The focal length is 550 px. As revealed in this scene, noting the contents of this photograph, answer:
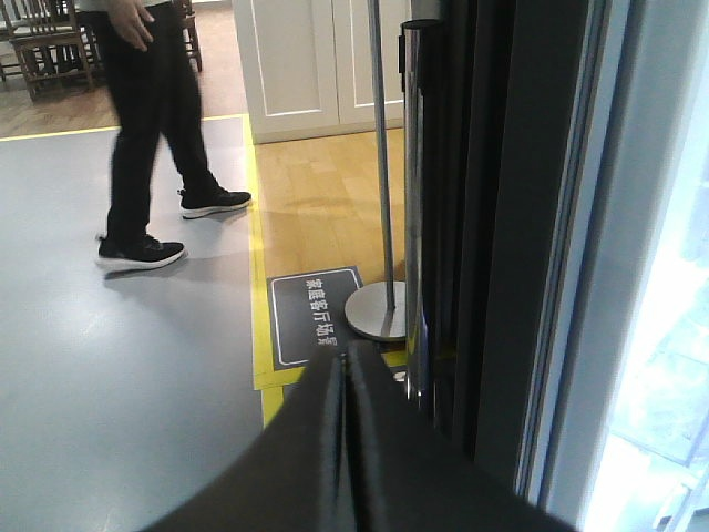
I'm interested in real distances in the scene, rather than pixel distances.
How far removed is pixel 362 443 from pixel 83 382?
1.613 metres

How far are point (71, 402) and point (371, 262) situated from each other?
988 mm

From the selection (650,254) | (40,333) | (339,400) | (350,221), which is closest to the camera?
(339,400)

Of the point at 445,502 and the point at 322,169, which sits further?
the point at 322,169

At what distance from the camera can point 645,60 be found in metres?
0.264

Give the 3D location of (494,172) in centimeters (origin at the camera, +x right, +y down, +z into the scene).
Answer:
(9.4, -4.2, 33.7)

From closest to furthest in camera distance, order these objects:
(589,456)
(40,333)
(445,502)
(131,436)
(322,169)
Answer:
(445,502), (589,456), (131,436), (40,333), (322,169)

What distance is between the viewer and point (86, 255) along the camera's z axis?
2094mm

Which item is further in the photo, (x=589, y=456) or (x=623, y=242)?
(x=589, y=456)

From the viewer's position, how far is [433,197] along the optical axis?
955mm

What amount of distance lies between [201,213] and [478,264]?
205.3 centimetres

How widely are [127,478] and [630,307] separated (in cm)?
120.0

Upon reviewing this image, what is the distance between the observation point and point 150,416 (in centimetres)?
136.6

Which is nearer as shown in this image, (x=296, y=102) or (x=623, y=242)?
(x=623, y=242)

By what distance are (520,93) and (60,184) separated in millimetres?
2853

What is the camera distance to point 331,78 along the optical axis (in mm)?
2922

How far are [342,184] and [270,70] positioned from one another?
32.32 inches

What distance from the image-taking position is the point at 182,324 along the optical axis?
5.484 feet

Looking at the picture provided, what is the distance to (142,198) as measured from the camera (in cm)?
185.7

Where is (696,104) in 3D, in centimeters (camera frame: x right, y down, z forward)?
(17.0, -6.5, 26.3)

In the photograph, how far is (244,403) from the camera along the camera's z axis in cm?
136.9

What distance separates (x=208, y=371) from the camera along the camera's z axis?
148.2cm

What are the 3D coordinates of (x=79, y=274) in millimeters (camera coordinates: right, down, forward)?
(-935, 118, 1976)
